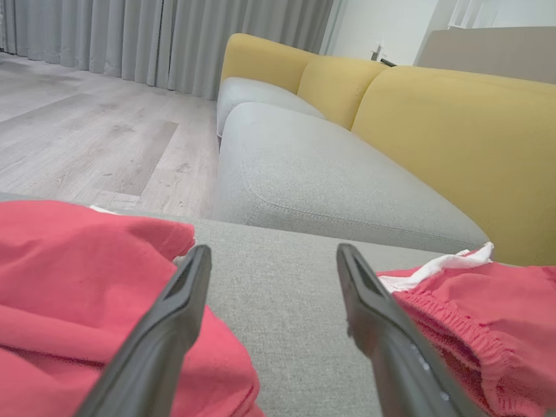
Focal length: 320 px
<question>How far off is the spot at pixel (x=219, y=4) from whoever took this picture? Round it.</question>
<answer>It's about 121 in away.</answer>
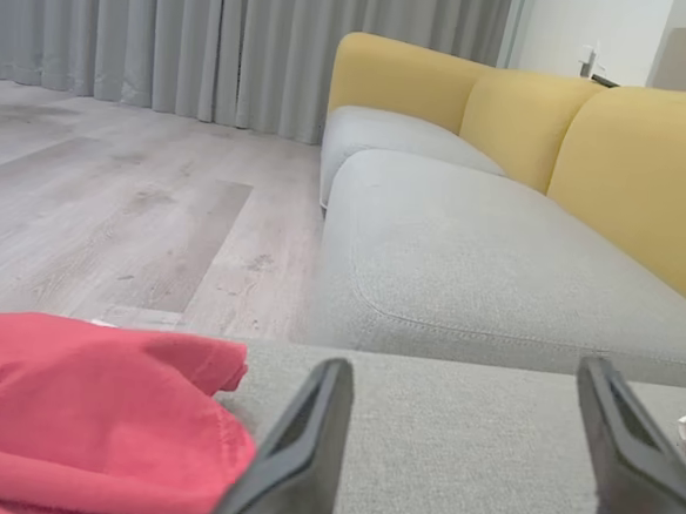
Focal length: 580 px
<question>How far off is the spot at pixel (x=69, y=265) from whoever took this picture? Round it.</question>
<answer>It's about 54 in away.</answer>
